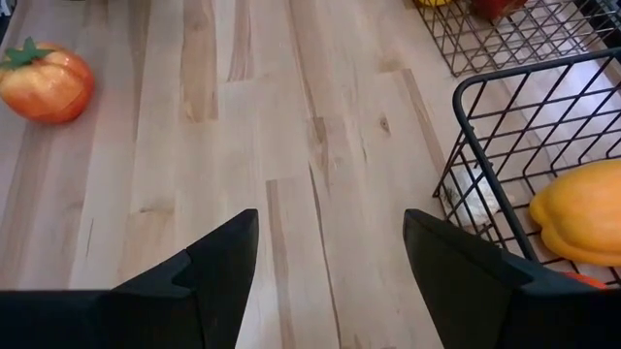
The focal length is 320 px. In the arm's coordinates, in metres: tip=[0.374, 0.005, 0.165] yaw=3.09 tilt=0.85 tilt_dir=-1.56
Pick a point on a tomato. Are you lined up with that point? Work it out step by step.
Tomato: at (46, 74)
Spot straight below the gripper: (337, 292)
Gap right in the image ≈ -0.272 m
Gap up in the image ≈ 0.189 m
Image right, in the arm's axes = (cos(yaw), sin(yaw)) = (cos(3.09), sin(3.09)) = (-0.999, 0.052)
Image up, in the arm's axes = (-sin(yaw), cos(yaw)) = (-0.052, -0.999)
Move = gap right × image right + gap up × image up = -0.272 × (-0.999, 0.052) + 0.189 × (-0.052, -0.999) = (0.262, -0.203) m
New position = tip + move = (0.374, 0.005) + (0.262, -0.203) = (0.636, -0.198) m
Distance to move = √(0.262² + (-0.203)²) = 0.331 m
Lined up (within 0.02 m)? 0.331 ≥ 0.02, so no
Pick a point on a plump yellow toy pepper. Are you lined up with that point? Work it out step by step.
Plump yellow toy pepper: at (576, 205)
Spot straight below the gripper: (337, 292)
Gap right in the image ≈ 0.172 m
Gap up in the image ≈ 0.049 m
Image right, in the arm's axes = (cos(yaw), sin(yaw)) = (cos(3.09), sin(3.09)) = (-0.999, 0.052)
Image up, in the arm's axes = (-sin(yaw), cos(yaw)) = (-0.052, -0.999)
Move = gap right × image right + gap up × image up = 0.172 × (-0.999, 0.052) + 0.049 × (-0.052, -0.999) = (-0.174, -0.040) m
New position = tip + move = (0.374, 0.005) + (-0.174, -0.040) = (0.200, -0.035) m
Distance to move = √((-0.174)² + (-0.040)²) = 0.179 m
Lined up (within 0.02 m)? 0.179 ≥ 0.02, so no
